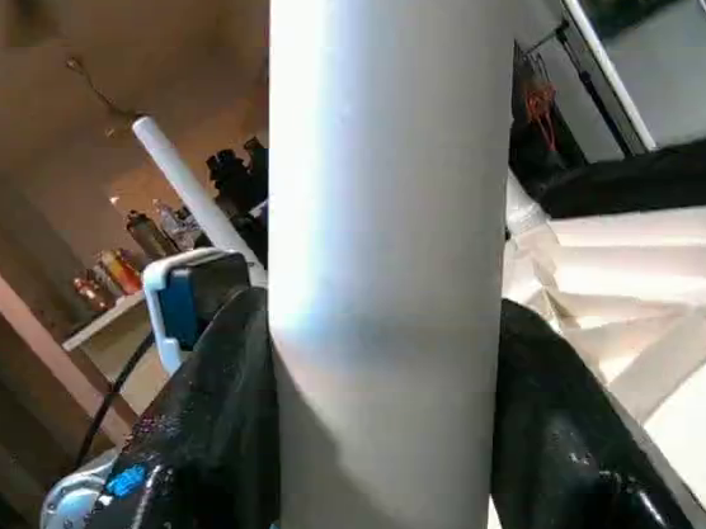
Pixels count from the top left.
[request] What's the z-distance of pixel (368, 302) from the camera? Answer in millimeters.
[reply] 74 millimeters
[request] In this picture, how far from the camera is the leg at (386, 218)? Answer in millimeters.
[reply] 73 millimeters
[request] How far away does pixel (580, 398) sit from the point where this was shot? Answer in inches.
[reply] 2.8 inches
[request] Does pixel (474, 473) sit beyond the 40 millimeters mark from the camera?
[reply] yep
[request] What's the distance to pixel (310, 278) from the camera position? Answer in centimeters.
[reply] 7.7 centimeters
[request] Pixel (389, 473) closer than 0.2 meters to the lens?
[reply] yep
